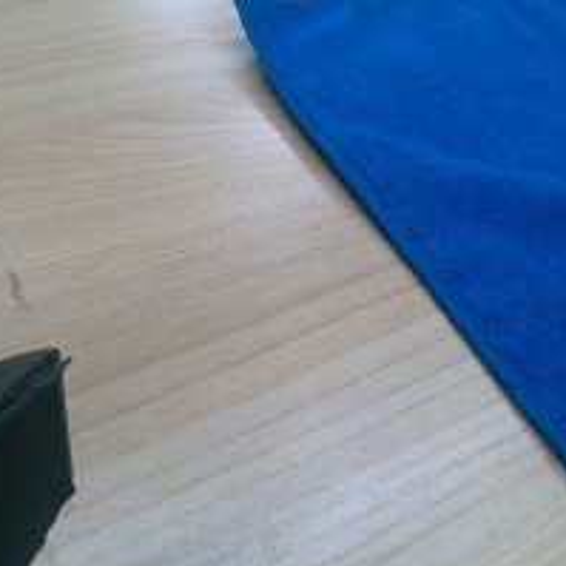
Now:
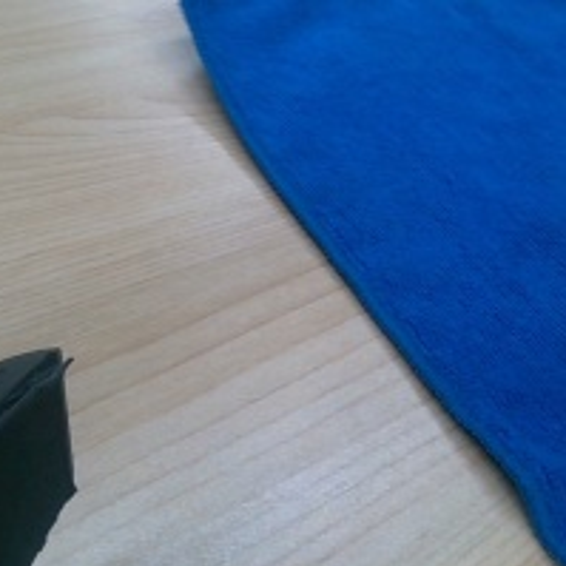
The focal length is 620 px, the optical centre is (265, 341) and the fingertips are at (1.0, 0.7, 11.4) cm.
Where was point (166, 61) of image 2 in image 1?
[235, 68]
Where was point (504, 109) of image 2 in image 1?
out of view
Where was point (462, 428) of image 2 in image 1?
[531, 423]
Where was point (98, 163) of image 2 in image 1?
[171, 164]
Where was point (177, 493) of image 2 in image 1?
[250, 481]
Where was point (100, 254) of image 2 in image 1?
[175, 251]
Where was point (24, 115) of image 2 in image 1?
[101, 118]
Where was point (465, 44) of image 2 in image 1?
[530, 50]
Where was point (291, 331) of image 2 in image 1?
[362, 328]
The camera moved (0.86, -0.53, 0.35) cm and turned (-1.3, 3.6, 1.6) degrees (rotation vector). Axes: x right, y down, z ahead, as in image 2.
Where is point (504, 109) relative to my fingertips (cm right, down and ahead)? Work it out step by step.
Match in image 1: out of view, so can't triangulate
Depth by eye ≈ 25.5 cm
Right of the camera = (x - centre x) · depth / focal length = (504 - 265) · 25.5 / 620 = 9.8 cm
Down from the camera = (y - centre y) · depth / focal length = (109 - 341) · 25.5 / 620 = -9.5 cm
Offset = (right, down, depth) - fingertips = (9.8, -9.5, 25.5) - (1.0, 0.7, 11.4) = (8.8, -10.2, 14.1) cm
Is that point where the fingertips would close? no
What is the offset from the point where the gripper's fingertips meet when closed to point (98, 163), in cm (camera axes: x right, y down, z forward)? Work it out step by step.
Match in image 1: (171, 164)
Lens distortion: small
With the camera's turn undone = (171, 164) rotated by (1.3, -3.6, -1.6) degrees = (125, 150)
Disparity in x = 125 - 98 = 27 px
Pixels from centre = 125 - 265 = -140 px
Depth = (focal length · move right - pixels from centre · move ahead) / disparity = (620 · 0.86 - (-140) · 0.35) / 27 = (533.2 - (-49)) / 27 = 582.2 / 27 = 21.6 cm
Right of the camera = (x - centre x) · depth / focal length = (98 - 265) · 21.6 / 620 = -5.8 cm
Down from the camera = (y - centre y) · depth / focal length = (163 - 341) · 21.6 / 620 = -6.2 cm
Offset = (right, down, depth) - fingertips = (-5.8, -6.2, 21.6) - (1.0, 0.7, 11.4) = (-6.8, -6.9, 10.2) cm
Is that point where the fingertips would close? no
